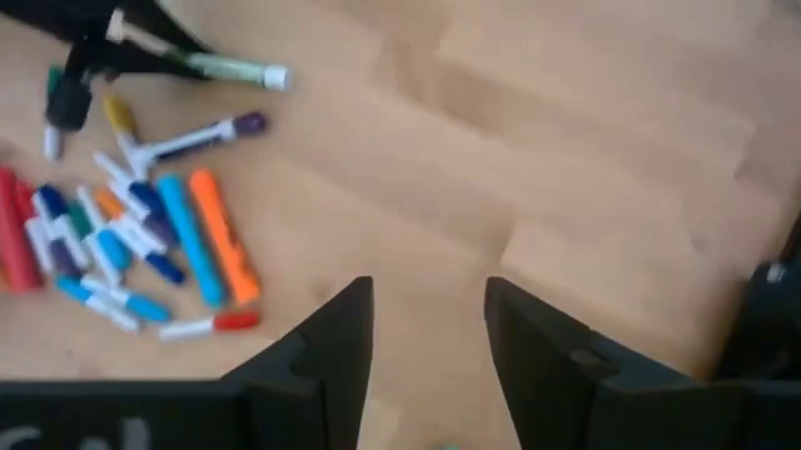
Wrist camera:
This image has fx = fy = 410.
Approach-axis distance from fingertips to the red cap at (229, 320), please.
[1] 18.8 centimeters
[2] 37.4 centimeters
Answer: [1]
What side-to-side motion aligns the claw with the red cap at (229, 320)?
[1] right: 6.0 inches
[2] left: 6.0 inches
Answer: [2]
